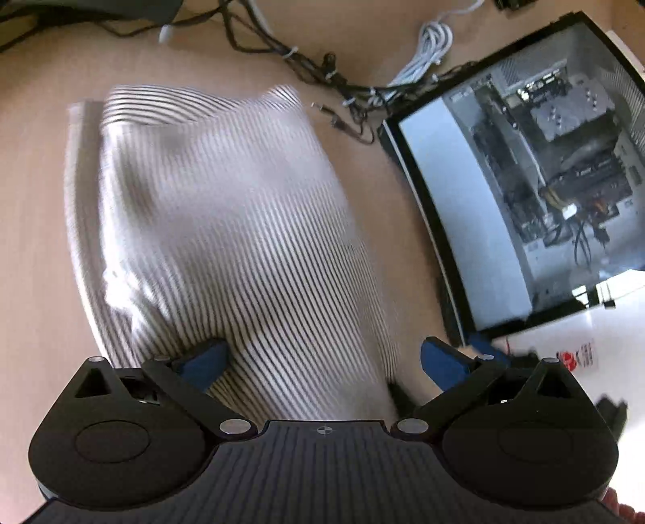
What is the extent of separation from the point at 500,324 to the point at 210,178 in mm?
344

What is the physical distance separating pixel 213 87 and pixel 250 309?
202mm

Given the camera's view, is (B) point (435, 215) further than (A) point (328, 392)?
Yes

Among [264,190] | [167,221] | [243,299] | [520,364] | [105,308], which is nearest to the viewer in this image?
[105,308]

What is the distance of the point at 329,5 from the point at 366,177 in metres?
0.226

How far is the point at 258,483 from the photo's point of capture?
41 mm

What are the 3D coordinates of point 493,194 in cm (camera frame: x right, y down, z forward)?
(21.2, -8.5, 33.1)

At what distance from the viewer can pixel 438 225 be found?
38.1 cm

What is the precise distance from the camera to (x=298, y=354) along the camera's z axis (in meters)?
0.154

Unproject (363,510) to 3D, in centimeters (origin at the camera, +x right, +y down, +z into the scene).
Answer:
(0.6, 4.0, 3.6)

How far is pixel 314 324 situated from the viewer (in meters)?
0.166

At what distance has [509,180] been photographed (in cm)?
31.7

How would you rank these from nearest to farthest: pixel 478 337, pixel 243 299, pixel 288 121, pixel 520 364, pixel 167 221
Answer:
pixel 167 221 < pixel 243 299 < pixel 288 121 < pixel 520 364 < pixel 478 337

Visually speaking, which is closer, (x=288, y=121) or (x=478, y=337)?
(x=288, y=121)

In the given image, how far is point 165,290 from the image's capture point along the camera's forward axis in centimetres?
10.9

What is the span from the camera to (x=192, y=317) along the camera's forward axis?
118 millimetres

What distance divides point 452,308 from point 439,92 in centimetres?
30.5

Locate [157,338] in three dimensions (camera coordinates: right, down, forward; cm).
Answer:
(-6.7, 3.1, 10.4)

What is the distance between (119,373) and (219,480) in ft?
0.193

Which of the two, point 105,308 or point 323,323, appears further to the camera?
point 323,323

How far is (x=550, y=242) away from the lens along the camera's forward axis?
28.3 centimetres

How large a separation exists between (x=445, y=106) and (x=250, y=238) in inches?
14.32

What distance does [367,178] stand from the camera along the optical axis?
0.351 metres
